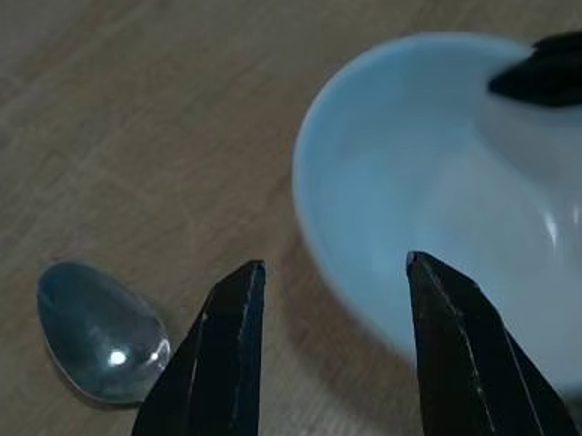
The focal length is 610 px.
(1) depth from camera for the spot at pixel x=56, y=246
Solution: The spot at pixel x=56, y=246 lies at roughly 260 millimeters from the camera.
(2) distance from camera to the spot at pixel x=29, y=258?
Solution: The spot at pixel x=29, y=258 sits 256 millimeters from the camera.
(3) Depth estimate for the spot at pixel x=534, y=267, please.
Solution: The camera is separated from the spot at pixel x=534, y=267 by 247 millimeters.
(4) How much distance lies between the spot at pixel x=177, y=27 and the spot at pixel x=558, y=99, point to point?
Solution: The spot at pixel x=177, y=27 and the spot at pixel x=558, y=99 are 215 millimeters apart.
(5) More than 200 millimeters between the camera and the spot at pixel x=558, y=99?
Solution: Yes.
(6) camera to the spot at pixel x=177, y=27 distance pls
Solution: From where the picture was taken, the spot at pixel x=177, y=27 is about 363 millimeters away.
